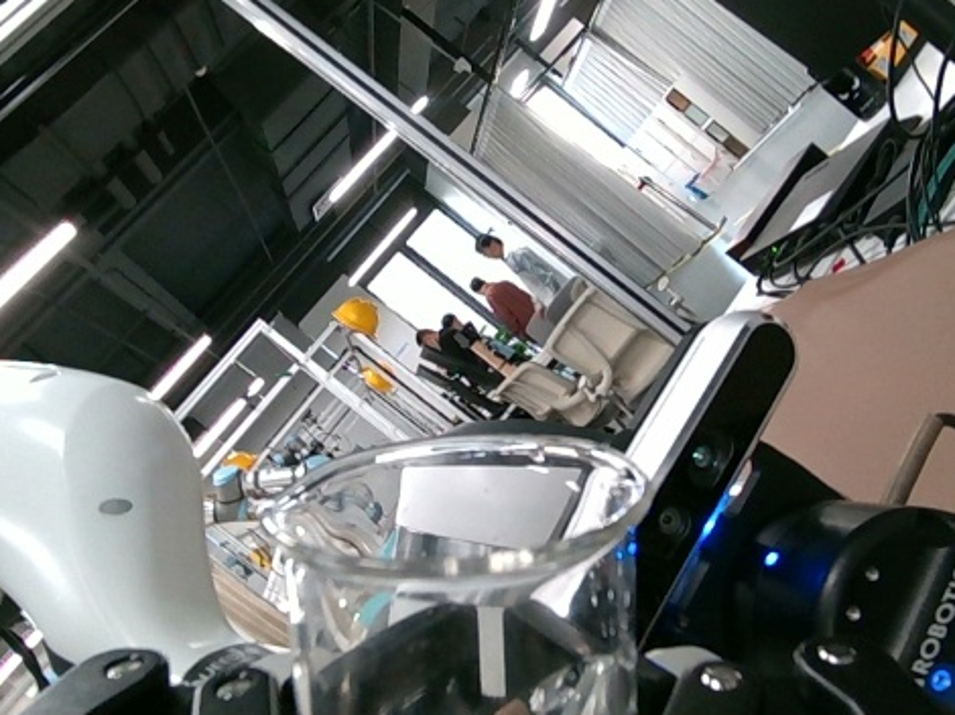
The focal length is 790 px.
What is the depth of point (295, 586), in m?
0.10
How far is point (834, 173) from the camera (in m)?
1.09
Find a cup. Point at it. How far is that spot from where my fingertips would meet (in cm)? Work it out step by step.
Where the fingertips would meet: at (497, 602), depth ≈ 16.4 cm
Cup: at (460, 567), depth ≈ 9.4 cm
Forward = object depth - fingertip depth = 9.4 - 16.4 = -7.0 cm
Right of the fingertips ≈ 0.0 cm
Down from the fingertips ≈ -3.0 cm
Distance = √(forward² + right² + down²) = √((-7.0)² + 0.0² + (-3.0)²) = 7.6 cm
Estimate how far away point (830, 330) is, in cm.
81.8
